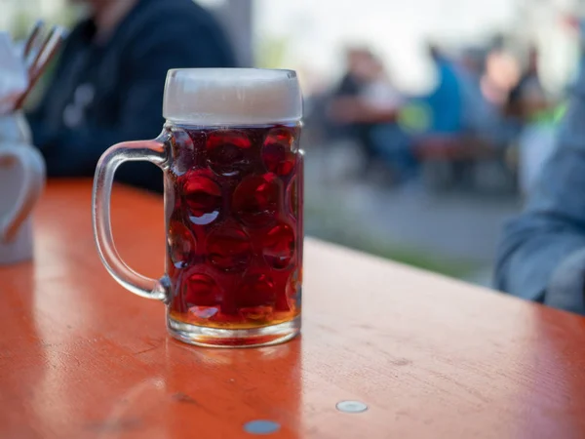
1. Along the viewing direction, how far away is the beer mug handle? Roughly is fine. Reply in plain English.
I'd say 892 mm.
2. The dimpled glass mug at (221, 207) — depth? Roughly is fine. Reply in plain English.
Somewhere near 870 mm.
3. What's the camera's distance to the spot at pixel (410, 316)? Roughly is fine. Reply in plain English.
Roughly 970 mm from the viewpoint.
4. distance camera the spot at pixel (245, 86)
Roughly is fine. Reply in plain English.
Looks like 863 mm.
